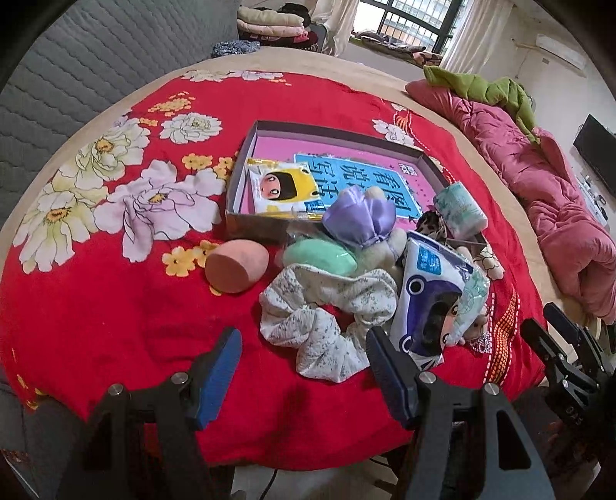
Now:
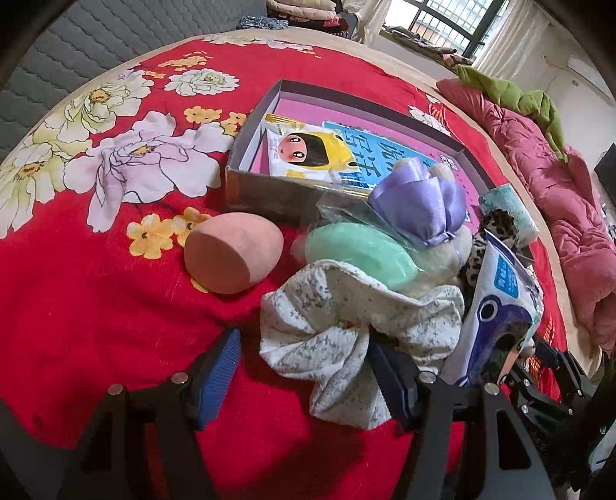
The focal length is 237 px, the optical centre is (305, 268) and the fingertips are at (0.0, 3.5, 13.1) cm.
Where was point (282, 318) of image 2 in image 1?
[271, 303]
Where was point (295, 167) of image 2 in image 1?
[272, 202]
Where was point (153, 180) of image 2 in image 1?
[174, 223]
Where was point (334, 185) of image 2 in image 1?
[301, 213]
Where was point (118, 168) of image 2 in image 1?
[143, 214]
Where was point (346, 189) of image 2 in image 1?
[309, 214]
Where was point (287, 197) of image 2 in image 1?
[268, 227]
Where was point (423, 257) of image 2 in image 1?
[361, 255]
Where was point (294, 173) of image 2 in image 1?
[272, 207]
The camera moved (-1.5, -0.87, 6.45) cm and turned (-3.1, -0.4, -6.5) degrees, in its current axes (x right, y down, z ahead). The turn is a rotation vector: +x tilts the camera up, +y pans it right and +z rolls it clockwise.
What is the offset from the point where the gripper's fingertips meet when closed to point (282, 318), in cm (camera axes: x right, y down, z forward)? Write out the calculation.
In image 1: (271, 303)
Lens distortion: small
Corrected for the turn = (271, 303) rotated by (3.1, 0.4, 6.5) degrees = (270, 286)
Parallax in y = 286 - 318 = -32 px
Pixels from centre = 286 - 268 = 18 px
Depth = (focal length * move down - pixels from centre * move ahead) / parallax = (237 * (-0.87) - 18 * 6.45) / (-32) = (-206.19 - 116.1) / (-32) = -322.29 / (-32) = 10.1 cm
Right of the camera = (x - centre x) * depth / focal length = (282 - 305) * 10.1 / 237 = -1.0 cm
Down from the camera = (y - centre y) * depth / focal length = (318 - 268) * 10.1 / 237 = 2.1 cm
Offset = (right, down, depth) - fingertips = (-1.0, 2.1, 10.1) - (0.0, 3.5, 13.1) = (-1.0, -1.4, -3.0) cm
Would closing now pinch that exact spot? no
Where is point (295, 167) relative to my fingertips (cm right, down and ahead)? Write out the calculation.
In image 1: (272, 202)
Lens distortion: too large to triangulate
Depth: about 15.2 cm
Right of the camera: about -0.7 cm
Down from the camera: about -7.0 cm
Offset = (right, down, depth) - fingertips = (-0.7, -7.0, 15.2) - (0.0, 3.5, 13.1) = (-0.7, -10.5, 2.1) cm
Would closing now pinch that exact spot? no
